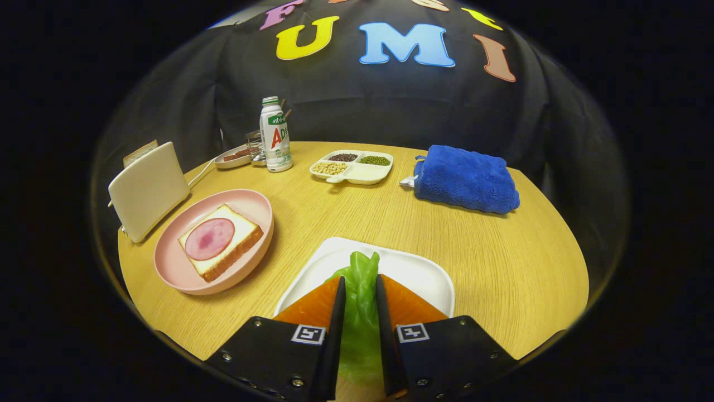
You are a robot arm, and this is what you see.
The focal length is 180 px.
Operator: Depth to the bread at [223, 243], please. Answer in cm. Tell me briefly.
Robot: Looking through the camera, the bread at [223, 243] is about 16.9 cm away.
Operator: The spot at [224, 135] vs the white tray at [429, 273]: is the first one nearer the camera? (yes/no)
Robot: No.
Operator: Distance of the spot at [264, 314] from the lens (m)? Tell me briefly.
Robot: Seen from the camera, the spot at [264, 314] lies at a depth of 0.127 m.
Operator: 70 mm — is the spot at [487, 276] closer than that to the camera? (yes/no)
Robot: No.
